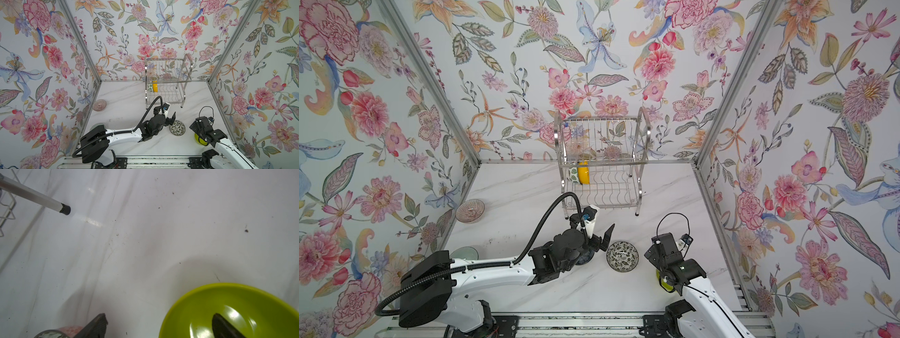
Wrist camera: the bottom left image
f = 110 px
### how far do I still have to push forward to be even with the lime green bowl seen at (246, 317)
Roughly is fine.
About 2 centimetres

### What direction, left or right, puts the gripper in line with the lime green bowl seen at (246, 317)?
Right

